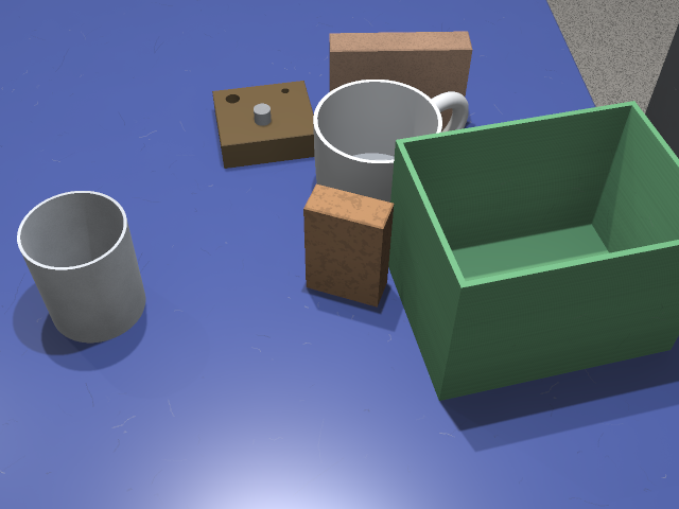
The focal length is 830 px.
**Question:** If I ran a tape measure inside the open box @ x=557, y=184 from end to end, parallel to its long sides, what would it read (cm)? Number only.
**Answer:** 12.5

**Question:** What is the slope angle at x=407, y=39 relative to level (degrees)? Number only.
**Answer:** 0

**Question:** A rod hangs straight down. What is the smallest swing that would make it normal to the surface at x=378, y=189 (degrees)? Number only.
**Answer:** 89

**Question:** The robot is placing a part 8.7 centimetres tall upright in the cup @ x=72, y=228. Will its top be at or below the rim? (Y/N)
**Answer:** N

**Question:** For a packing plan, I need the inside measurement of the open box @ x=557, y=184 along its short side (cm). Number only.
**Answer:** 9.1

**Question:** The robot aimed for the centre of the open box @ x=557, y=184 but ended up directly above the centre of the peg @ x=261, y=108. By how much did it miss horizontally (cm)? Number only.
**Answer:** 20.1

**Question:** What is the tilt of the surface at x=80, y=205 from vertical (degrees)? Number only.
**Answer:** 1

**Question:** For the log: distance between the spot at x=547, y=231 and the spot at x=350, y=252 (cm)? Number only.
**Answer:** 13.5

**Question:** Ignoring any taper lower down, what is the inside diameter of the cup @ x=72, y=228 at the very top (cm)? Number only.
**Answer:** 5.0

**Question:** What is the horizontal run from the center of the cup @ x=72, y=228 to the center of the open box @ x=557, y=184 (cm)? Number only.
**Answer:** 23.6

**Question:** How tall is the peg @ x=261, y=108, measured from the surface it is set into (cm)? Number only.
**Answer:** 0.9

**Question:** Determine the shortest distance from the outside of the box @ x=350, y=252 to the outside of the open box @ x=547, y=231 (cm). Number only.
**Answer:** 0.4

